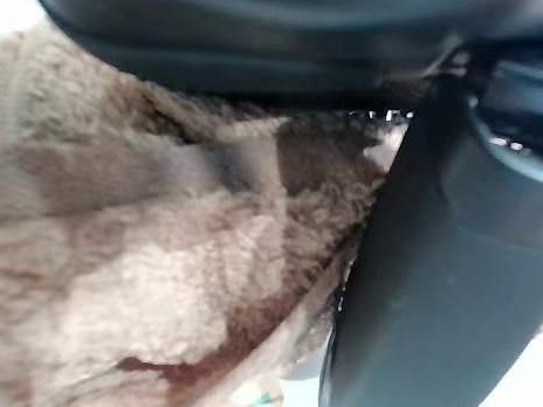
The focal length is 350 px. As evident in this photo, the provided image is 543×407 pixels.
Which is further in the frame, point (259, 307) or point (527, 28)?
point (259, 307)

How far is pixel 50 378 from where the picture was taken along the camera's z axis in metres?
0.071

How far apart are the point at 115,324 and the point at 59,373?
1.3cm

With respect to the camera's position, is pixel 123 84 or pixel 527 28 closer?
pixel 527 28

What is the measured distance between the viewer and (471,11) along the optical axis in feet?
0.147

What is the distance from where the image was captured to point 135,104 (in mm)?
78

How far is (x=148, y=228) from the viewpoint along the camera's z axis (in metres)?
0.073

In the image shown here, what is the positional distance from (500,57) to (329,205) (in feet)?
0.138

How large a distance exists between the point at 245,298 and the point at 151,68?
4.8 cm

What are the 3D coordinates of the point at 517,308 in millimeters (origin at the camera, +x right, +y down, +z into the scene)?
(46, 20, 60)

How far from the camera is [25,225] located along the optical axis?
7.0 centimetres

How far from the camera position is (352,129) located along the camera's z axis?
0.083 metres

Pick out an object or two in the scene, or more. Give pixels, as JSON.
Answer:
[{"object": "brown cloth", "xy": [109, 261]}]

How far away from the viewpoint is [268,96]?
0.245 feet

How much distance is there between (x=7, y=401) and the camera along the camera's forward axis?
0.070 m

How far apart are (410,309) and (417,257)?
1.2 cm

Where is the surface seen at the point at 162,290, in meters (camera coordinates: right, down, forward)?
(-0.021, 0.017, 0.073)

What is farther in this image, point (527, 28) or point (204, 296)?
point (204, 296)
